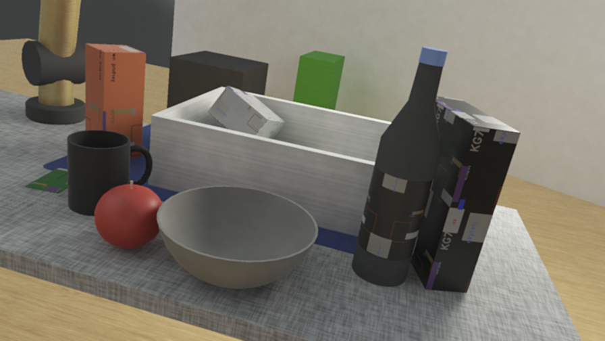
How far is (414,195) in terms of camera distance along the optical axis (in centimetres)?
57.2

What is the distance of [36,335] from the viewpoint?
1.45m

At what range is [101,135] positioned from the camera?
0.70 metres

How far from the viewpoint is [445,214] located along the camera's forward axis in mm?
593

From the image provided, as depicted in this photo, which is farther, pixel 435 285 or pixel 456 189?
pixel 435 285

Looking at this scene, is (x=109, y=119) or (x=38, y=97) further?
(x=38, y=97)

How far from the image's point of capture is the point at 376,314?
55.9 centimetres

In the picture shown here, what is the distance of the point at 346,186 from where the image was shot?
0.71 metres

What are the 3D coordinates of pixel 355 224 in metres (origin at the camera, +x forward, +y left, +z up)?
(0.730, -0.082, -0.083)

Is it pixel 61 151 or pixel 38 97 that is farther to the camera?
pixel 38 97

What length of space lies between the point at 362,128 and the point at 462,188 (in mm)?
418

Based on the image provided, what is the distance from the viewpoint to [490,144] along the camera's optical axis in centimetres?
55.6

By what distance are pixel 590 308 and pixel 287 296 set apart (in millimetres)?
2102

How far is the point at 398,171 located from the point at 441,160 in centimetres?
9.2

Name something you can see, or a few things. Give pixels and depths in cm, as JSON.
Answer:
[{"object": "bottle", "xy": [402, 180], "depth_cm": 56.5}, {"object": "box", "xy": [115, 91], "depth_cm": 81.2}]

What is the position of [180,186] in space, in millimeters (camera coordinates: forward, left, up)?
(775, 200, -26)

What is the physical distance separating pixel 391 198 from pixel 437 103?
170 mm

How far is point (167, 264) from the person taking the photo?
58.4cm
